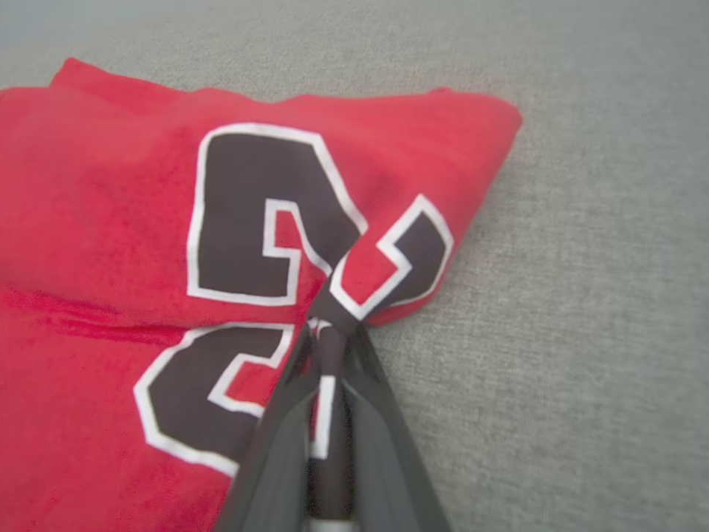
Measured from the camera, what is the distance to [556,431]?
0.247 ft

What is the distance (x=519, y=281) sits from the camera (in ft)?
0.30

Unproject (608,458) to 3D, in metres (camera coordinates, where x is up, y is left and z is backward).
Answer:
(-0.038, -0.051, -0.071)

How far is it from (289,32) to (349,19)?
0.106 feet

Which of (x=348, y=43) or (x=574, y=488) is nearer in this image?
(x=574, y=488)

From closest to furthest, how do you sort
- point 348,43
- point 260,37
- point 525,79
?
point 525,79, point 348,43, point 260,37

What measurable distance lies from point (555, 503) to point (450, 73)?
5.47 inches

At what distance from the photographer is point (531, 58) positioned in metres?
0.14

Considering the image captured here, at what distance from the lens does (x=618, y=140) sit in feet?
0.36

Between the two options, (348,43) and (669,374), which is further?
(348,43)

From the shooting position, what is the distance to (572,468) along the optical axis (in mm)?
72

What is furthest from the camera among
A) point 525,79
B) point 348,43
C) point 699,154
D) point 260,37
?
point 260,37

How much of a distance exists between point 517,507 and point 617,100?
0.12 meters

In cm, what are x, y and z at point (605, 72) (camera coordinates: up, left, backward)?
(6.4, -8.3, -12.7)

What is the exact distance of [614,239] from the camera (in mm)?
95

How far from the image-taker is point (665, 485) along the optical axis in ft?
0.22

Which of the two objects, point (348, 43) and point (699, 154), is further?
point (348, 43)

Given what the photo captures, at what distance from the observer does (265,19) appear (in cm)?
21.3

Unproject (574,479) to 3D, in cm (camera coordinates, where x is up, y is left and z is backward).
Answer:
(-4.3, -4.4, -7.1)

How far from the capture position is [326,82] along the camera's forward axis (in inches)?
6.17

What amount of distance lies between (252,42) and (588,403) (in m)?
0.22
